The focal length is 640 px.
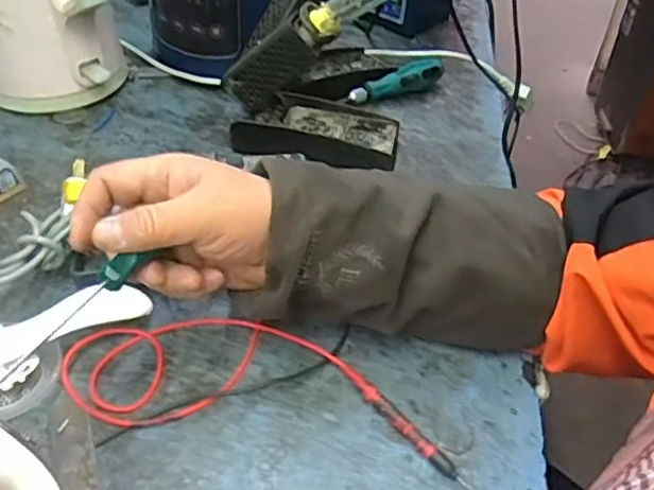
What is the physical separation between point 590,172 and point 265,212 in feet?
6.391

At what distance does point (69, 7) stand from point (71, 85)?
0.309 ft

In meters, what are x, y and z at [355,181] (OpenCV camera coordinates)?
(0.018, -0.041, 0.409)

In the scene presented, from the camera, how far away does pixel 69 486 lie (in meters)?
0.375

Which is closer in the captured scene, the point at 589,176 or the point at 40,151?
the point at 40,151

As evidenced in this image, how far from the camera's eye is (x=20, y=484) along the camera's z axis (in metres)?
0.275

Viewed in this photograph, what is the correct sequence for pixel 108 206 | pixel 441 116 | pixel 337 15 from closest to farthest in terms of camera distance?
pixel 108 206, pixel 337 15, pixel 441 116

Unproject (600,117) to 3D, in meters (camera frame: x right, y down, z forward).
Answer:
(0.943, -0.441, 2.194)

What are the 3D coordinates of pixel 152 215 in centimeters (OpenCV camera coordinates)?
(-9.9, -1.7, 36.0)

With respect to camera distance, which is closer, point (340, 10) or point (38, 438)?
point (38, 438)

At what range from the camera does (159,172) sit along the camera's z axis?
387 millimetres

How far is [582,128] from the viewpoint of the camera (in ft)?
7.349

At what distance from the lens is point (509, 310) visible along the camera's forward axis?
42.7 cm

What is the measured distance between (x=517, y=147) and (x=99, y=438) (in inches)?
75.77

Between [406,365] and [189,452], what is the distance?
16.0cm

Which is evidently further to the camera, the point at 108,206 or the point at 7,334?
the point at 7,334

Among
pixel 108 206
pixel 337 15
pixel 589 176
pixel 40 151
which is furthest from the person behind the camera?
pixel 589 176

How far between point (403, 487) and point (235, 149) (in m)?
0.374

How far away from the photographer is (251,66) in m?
0.592

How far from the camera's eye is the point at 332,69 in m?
0.761

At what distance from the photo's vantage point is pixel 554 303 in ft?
1.394

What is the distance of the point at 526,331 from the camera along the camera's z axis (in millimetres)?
436

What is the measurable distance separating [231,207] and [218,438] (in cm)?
15.0
